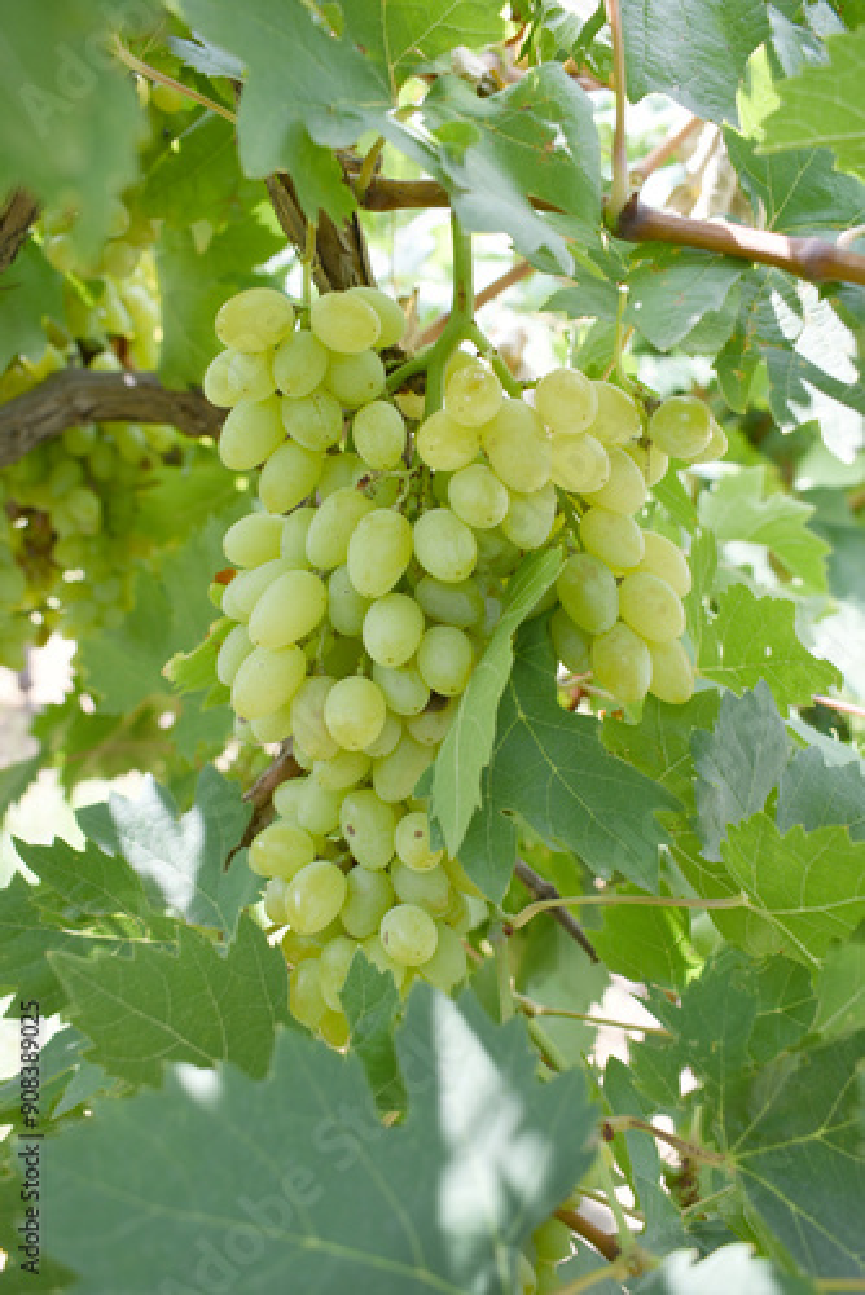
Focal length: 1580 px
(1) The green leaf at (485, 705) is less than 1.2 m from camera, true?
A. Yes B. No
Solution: A. Yes
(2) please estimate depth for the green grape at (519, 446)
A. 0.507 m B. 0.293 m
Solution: A. 0.507 m
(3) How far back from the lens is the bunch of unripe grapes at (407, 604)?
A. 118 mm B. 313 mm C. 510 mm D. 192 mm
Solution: C. 510 mm
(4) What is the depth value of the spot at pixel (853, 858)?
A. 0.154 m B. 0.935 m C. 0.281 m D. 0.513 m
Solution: D. 0.513 m
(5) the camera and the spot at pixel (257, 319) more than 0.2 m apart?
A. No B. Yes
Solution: B. Yes
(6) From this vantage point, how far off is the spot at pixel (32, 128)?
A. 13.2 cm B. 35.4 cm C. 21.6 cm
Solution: B. 35.4 cm
